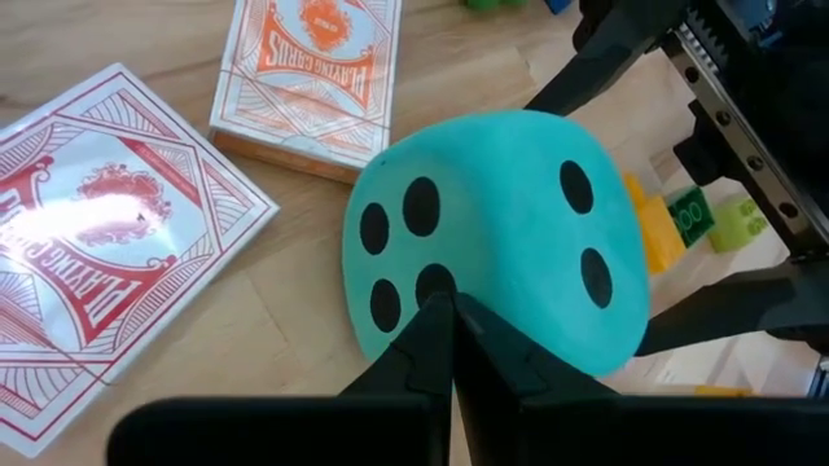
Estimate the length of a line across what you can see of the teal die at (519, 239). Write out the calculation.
True size ≈ 9.7 cm
Opposite edges: (345, 228), (642, 248)
Size in pixels = √((642 − 345)² + (248 − 228)²) = 298 px
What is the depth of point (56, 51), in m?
0.136
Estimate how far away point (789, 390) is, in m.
0.356
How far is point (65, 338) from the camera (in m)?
0.107
